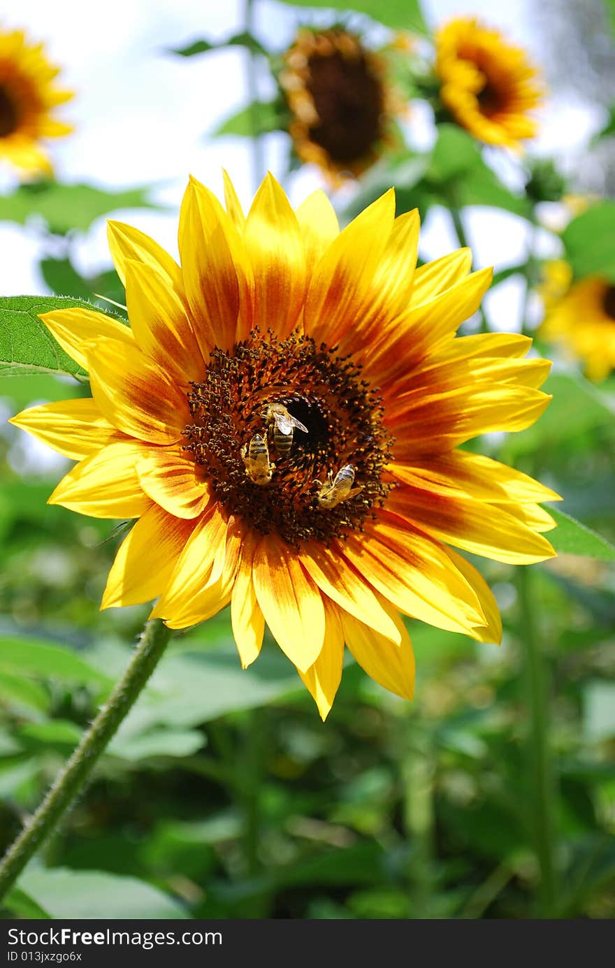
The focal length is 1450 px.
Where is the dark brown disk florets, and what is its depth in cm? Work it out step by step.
Pixel: (308, 452)
Edges: (217, 349), (362, 522)
Size in pixels = sqrt((362 - 217)^2 + (522 - 349)^2) = 226 px
Physical size: about 6.3 cm
Distance from the camera = focal length * physical size / size in pixels = 1450 * 6.3 / 226 = 40.4 cm
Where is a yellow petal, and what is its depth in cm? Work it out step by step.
Pixel: (208, 269)
Edges: (198, 182), (208, 358)
Size in pixels = sqrt((208 - 198)^2 + (358 - 182)^2) = 176 px
Physical size: about 4.6 cm
Distance from the camera = focal length * physical size / size in pixels = 1450 * 4.6 / 176 = 37.9 cm
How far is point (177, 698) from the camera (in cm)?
45.8
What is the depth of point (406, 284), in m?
0.39
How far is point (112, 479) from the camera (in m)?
0.35
